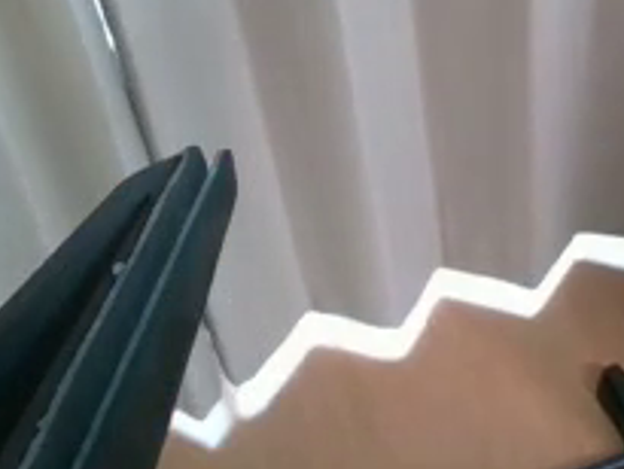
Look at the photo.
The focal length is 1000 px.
(1) So how far away from us is the spot at pixel (491, 269) in this picture, in cm?
Solution: 126 centimeters
(2) the depth at the spot at pixel (601, 232), in cm?
Solution: 131 centimeters
(3) Depth check: which is nearer the camera, the spot at pixel (296, 80) or the spot at pixel (360, 272)?
Solution: the spot at pixel (296, 80)
(4) Give me the range from the camera to the spot at pixel (616, 415). Use cm.
Solution: 113 centimeters
(5) Could you work out the distance between the spot at pixel (601, 232) and the spot at pixel (375, 391), in cm?
Solution: 38 centimeters
(6) How far would I have to move to get from the spot at pixel (491, 269) to the spot at pixel (616, 415) in a straight line, in cm?
Solution: 25 centimeters
(7) What distance is the spot at pixel (375, 391) from the camera at, in cm?
Solution: 123 centimeters
(8) What depth does the camera see the spot at pixel (555, 251) at, in cm?
Solution: 126 centimeters
